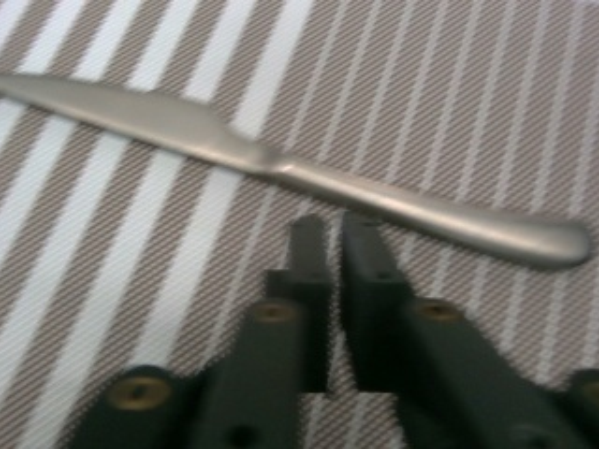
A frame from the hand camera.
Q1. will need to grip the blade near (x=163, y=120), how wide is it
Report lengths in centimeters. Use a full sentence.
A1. The blade near (x=163, y=120) is roughly 1.6 centimeters across.

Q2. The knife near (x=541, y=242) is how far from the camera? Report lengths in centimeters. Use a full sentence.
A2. The camera is separated from the knife near (x=541, y=242) by 13.1 centimeters.

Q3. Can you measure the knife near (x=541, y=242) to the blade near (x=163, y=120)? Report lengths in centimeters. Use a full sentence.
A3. Measured point to point, the knife near (x=541, y=242) and the blade near (x=163, y=120) are 13.6 centimeters apart.

